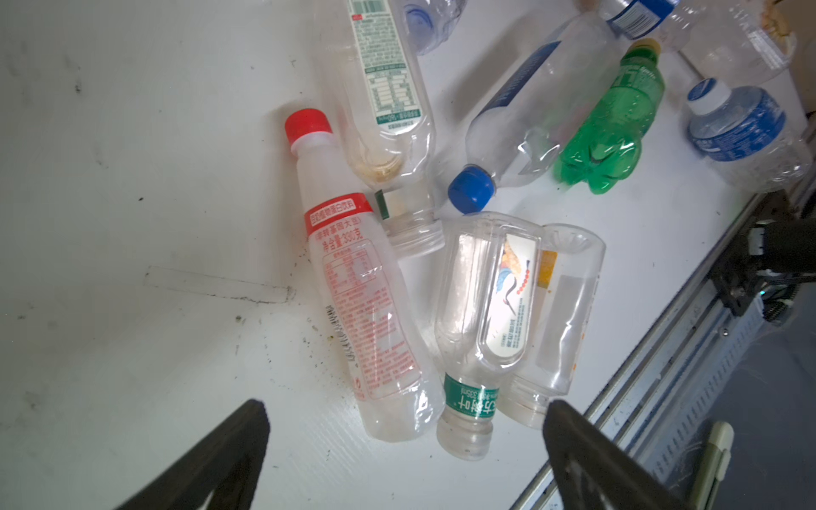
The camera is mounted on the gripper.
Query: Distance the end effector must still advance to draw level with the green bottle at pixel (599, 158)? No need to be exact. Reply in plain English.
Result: Roughly 19cm ahead of the tips.
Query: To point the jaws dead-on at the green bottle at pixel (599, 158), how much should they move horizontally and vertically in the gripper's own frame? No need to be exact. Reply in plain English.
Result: Move 16cm right and 5cm up.
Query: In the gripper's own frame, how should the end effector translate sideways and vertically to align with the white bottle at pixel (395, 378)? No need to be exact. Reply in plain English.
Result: Go 1cm left and 5cm down.
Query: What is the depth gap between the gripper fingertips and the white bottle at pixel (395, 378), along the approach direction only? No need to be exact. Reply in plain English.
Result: The white bottle at pixel (395, 378): 5cm.
